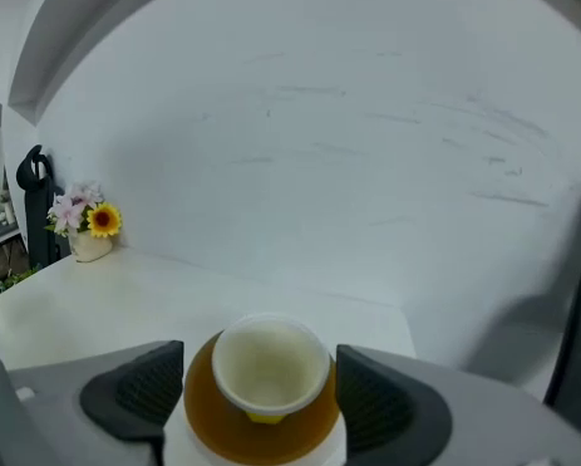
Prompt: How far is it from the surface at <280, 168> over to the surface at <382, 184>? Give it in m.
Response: 0.130 m

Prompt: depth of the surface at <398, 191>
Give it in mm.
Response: 225 mm

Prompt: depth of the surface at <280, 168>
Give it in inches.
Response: 9.8 in

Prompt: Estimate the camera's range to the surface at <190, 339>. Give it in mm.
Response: 188 mm

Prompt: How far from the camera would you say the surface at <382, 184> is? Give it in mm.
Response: 227 mm

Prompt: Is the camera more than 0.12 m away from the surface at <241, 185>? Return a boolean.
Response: True

